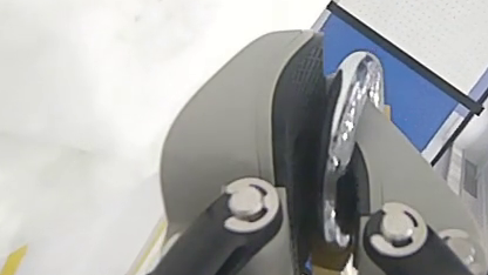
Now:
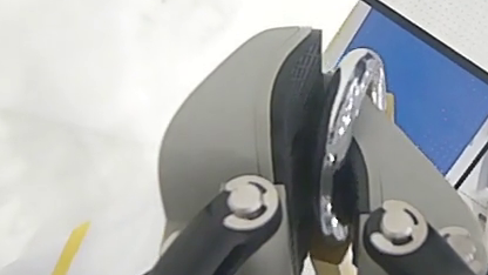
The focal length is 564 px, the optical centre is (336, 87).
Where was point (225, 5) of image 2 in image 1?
[197, 20]
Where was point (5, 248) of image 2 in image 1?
out of view
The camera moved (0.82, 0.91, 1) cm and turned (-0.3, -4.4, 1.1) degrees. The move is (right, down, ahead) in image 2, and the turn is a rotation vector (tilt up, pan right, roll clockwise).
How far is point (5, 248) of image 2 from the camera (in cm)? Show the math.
Same point in image 1: out of view, so can't triangulate
Depth by eye ≈ 34.3 cm
